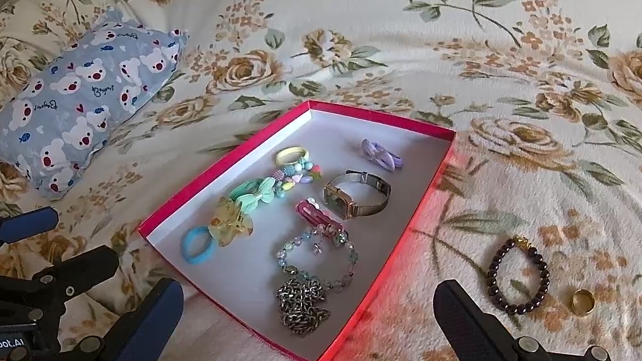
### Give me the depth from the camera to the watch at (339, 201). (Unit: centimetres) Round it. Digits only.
27

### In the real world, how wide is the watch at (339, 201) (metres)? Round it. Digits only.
0.07

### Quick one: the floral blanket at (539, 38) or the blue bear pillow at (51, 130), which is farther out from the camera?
blue bear pillow

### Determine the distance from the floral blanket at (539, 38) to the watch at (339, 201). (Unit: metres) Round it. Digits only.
0.50

